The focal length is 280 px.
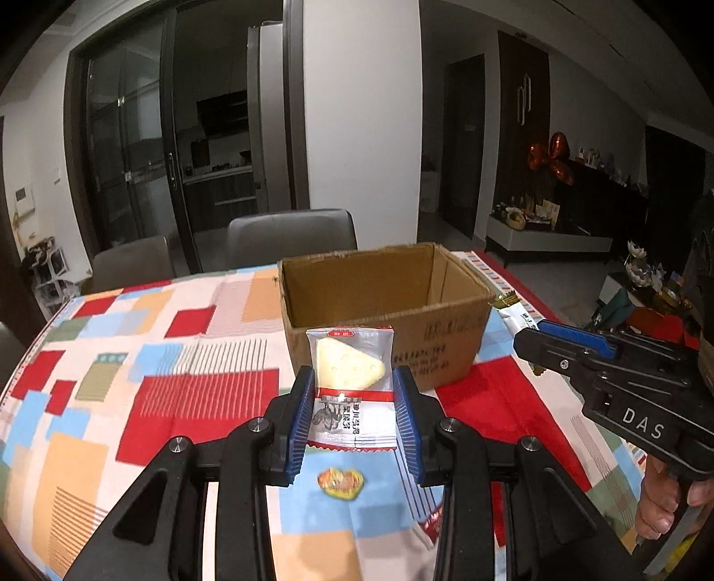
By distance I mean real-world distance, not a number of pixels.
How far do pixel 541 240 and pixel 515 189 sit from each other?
553 mm

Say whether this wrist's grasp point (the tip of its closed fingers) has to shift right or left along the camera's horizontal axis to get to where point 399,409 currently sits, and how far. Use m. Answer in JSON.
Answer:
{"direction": "right", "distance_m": 0.018}

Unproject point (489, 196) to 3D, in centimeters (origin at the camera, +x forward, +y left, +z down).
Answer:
(230.2, -132.6, -104.8)

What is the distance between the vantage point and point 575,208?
2.175 m

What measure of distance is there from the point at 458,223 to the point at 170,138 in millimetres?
3003

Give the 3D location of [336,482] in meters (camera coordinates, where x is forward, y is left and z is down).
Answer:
(0.240, 0.017, 0.185)

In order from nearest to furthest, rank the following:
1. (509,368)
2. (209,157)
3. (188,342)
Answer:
(509,368) → (188,342) → (209,157)

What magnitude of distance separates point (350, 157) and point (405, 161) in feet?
0.951

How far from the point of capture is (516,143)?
188.3 centimetres

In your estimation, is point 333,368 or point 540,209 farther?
point 540,209

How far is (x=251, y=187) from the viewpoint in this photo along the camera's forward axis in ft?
9.641

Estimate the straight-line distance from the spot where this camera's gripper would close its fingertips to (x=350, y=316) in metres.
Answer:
0.295

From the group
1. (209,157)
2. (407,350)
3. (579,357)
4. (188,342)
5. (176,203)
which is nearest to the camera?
(579,357)

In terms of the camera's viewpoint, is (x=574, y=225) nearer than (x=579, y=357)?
No

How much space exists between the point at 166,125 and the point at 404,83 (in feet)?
4.175

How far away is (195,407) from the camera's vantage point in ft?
1.073

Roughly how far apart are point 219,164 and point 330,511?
154.31 inches

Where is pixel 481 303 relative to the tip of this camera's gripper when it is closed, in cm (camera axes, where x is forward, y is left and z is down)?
(14.6, -13.9, -3.5)

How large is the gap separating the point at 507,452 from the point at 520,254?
2.778m

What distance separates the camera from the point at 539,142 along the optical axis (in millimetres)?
1833

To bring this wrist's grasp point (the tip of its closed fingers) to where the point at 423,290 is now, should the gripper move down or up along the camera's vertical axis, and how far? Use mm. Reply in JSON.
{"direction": "up", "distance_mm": 57}

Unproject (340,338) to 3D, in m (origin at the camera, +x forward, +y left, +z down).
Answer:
(0.128, 0.006, 0.016)

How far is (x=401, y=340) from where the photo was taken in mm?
274

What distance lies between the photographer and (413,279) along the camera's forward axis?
0.417 meters

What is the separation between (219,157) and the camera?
298.5cm

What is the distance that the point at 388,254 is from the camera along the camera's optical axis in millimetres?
383
